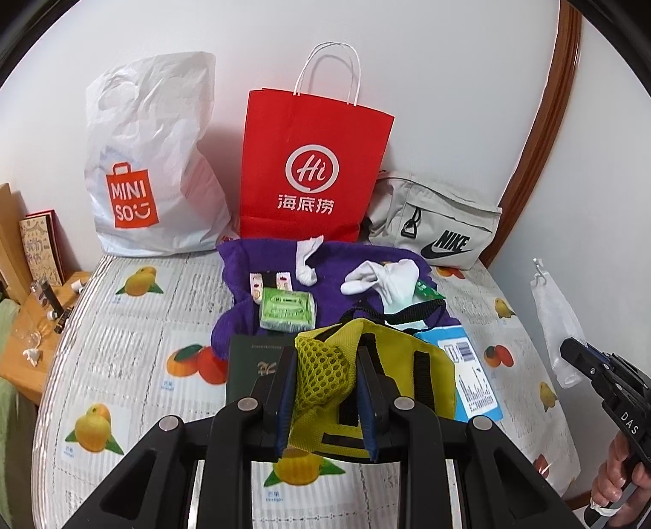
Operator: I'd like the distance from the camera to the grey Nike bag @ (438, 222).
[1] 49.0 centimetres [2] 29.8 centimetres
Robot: [1]
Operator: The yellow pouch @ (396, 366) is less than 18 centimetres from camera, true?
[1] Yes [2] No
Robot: [1]
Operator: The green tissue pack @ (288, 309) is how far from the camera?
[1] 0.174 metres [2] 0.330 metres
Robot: [2]
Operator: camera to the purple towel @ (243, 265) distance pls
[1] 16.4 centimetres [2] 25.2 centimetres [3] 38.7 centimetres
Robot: [3]
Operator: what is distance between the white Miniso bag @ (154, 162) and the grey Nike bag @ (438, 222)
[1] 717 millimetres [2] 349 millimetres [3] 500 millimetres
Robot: [3]
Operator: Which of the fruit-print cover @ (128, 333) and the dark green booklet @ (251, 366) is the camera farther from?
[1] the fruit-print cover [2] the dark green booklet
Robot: [1]
